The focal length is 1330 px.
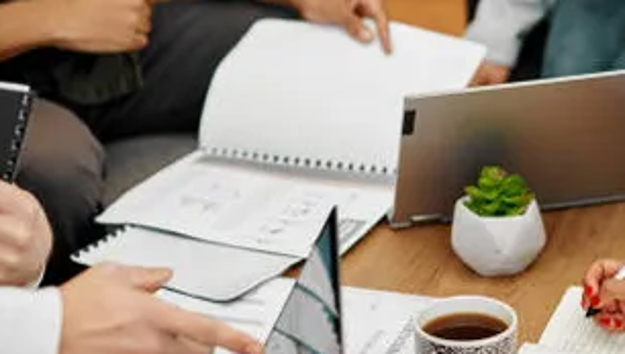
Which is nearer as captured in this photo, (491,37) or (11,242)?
(11,242)

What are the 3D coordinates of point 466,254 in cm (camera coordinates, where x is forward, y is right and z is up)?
(131, 15, -8)

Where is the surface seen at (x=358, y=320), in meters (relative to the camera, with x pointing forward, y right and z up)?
(1.25, 0.04, -0.13)

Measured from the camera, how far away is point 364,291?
1.30m

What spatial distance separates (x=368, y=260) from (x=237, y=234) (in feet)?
0.49

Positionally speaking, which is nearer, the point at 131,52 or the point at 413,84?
the point at 413,84

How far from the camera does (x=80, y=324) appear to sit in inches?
38.8

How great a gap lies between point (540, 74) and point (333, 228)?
104 centimetres

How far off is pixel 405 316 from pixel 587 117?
30 centimetres

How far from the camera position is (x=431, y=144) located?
4.44 feet

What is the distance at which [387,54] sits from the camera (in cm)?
169

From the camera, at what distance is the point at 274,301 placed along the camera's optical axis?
50.9 inches

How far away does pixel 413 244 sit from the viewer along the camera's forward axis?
139 centimetres

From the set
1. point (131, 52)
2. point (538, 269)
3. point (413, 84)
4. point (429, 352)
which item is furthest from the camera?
point (131, 52)

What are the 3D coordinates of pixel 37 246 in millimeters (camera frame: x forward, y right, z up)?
(1197, -245, -62)

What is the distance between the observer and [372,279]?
133 centimetres

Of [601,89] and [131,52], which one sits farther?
[131,52]

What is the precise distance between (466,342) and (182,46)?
3.29 feet

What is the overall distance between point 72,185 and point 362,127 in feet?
1.23

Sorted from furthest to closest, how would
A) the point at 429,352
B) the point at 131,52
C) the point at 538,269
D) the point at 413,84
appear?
the point at 131,52
the point at 413,84
the point at 538,269
the point at 429,352

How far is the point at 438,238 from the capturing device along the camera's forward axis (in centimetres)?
140

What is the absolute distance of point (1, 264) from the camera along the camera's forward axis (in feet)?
3.84

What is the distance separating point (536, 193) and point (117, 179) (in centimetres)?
61
